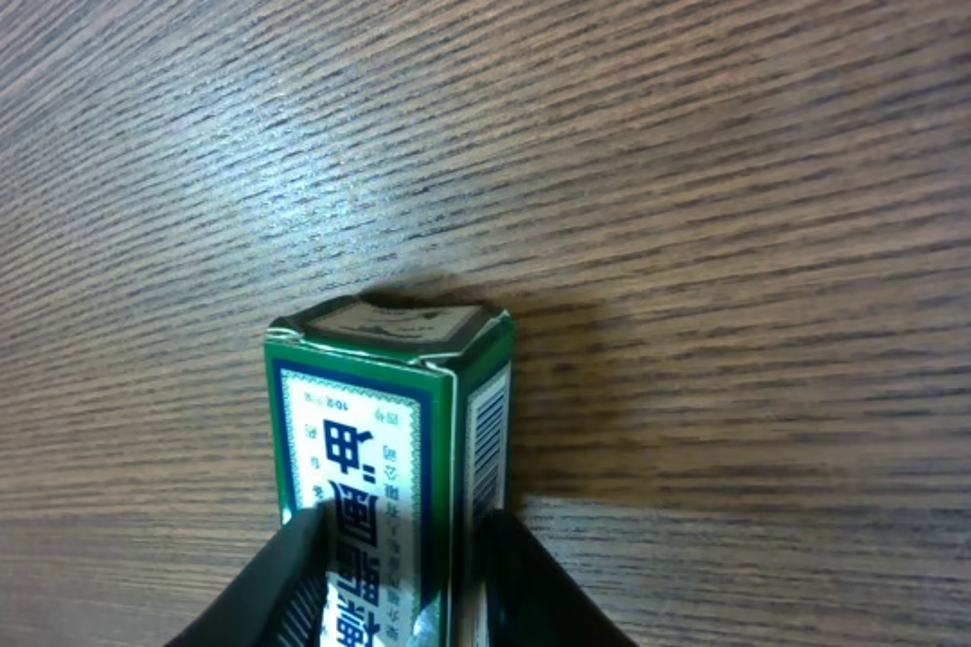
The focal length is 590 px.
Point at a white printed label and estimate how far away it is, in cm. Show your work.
Pixel: (418, 324)
Endpoints: (313, 320), (463, 325)
Size in pixels = √((463 − 313)² + (325 − 320)²) = 150 px
Real size ≈ 2.4 cm
Distance = focal length × real size ÷ size in pixels = 590 × 2.4 ÷ 150 = 9.4 cm
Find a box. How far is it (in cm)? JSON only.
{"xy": [389, 376], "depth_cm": 7.7}
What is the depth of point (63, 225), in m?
0.14
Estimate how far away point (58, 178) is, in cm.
13.4
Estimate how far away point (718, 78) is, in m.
0.07
